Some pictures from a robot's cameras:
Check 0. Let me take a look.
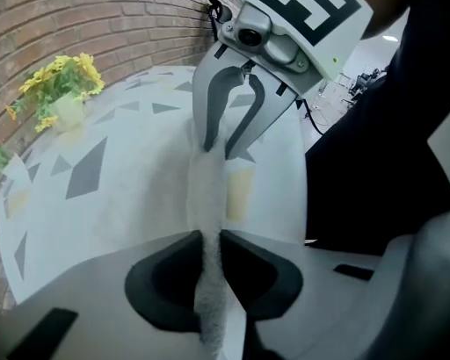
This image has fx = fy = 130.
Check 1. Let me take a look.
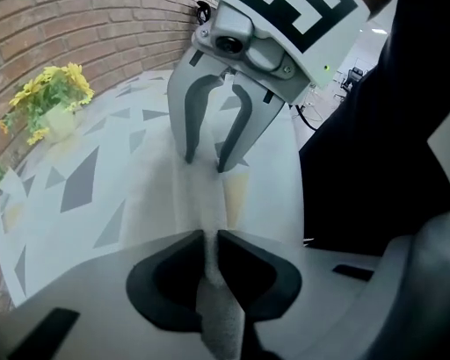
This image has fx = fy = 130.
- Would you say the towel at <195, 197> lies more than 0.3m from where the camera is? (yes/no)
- No
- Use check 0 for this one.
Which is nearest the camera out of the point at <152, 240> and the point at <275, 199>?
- The point at <152, 240>
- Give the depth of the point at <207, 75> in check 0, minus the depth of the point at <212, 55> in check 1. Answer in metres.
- 0.026m
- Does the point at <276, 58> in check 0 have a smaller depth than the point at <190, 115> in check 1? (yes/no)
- Yes
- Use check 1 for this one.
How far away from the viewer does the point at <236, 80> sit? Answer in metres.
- About 0.092m
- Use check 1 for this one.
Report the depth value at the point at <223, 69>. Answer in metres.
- About 0.086m
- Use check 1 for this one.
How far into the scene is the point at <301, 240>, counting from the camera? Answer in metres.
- About 0.132m
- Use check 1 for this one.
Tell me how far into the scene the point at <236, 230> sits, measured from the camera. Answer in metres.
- About 0.132m
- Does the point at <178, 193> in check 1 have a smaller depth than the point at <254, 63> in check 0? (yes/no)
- No
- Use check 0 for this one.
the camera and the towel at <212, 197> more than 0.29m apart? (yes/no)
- No
